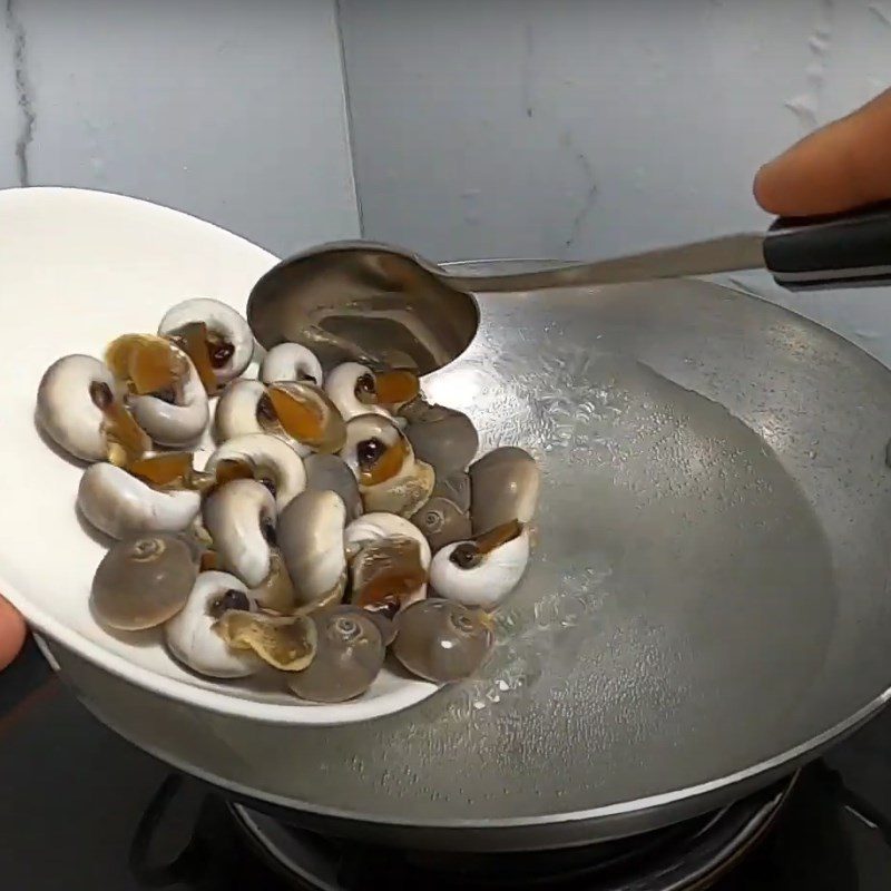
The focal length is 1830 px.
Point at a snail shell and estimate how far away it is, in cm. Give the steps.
Location: (314, 547)
Endpoints: (311, 489), (317, 606)
Size in the image = sqrt((317 - 311)^2 + (606 - 489)^2) = 117 px
True size: about 3.6 cm
Distance from the camera = focal length * true size / size in the image = 1830 * 3.6 / 117 = 56.3 cm
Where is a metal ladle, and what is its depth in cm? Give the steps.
Location: (430, 299)
Endpoints: (247, 316), (760, 258)
Size in the image = sqrt((760 - 247)^2 + (316 - 258)^2) = 516 px
True size: about 17.7 cm
Distance from the camera = focal length * true size / size in the image = 1830 * 17.7 / 516 = 62.8 cm
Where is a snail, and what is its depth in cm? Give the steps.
Location: (248, 540)
Endpoints: (226, 483), (278, 612)
Size in the image = sqrt((278 - 226)^2 + (612 - 483)^2) = 139 px
True size: about 4.2 cm
Distance from the camera = focal length * true size / size in the image = 1830 * 4.2 / 139 = 55.3 cm
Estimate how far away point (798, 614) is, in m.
0.592
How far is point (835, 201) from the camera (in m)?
0.559
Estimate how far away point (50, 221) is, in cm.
60.5
